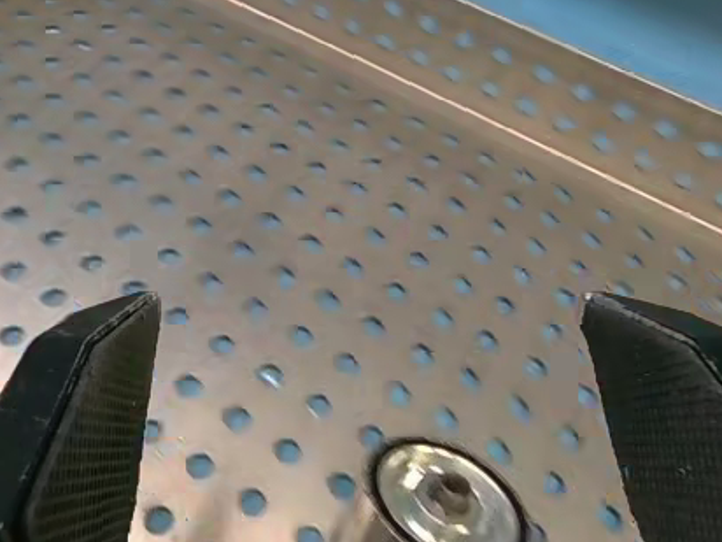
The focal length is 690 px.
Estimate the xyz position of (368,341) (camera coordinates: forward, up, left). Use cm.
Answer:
(19.7, -2.0, -0.2)

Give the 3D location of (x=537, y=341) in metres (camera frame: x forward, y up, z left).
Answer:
(0.209, -0.020, -0.051)

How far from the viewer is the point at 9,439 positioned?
6.2 centimetres

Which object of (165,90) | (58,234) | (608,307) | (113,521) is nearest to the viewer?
(113,521)

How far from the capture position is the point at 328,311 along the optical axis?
200 mm

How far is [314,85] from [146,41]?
0.069 m

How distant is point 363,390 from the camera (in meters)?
0.186

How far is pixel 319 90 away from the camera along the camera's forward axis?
0.867 ft

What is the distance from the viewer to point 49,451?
6.2 cm

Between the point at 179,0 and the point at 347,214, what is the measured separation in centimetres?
13.3

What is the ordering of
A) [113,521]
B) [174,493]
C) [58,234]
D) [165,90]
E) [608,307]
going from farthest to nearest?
[165,90] > [58,234] > [174,493] > [608,307] > [113,521]

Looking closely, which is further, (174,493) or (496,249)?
(496,249)

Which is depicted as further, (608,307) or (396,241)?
(396,241)

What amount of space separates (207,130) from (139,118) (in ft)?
0.080

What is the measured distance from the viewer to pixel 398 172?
24.4 centimetres

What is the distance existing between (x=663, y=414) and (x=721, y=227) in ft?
0.667

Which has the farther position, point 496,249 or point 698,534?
point 496,249

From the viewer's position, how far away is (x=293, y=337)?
0.193 m

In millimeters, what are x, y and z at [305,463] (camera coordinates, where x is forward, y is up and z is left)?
(169, -47, 14)

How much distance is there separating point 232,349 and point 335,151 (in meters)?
0.090

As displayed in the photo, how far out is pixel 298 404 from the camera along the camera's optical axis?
180mm

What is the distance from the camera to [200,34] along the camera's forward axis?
0.893 feet

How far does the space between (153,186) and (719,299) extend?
0.188m
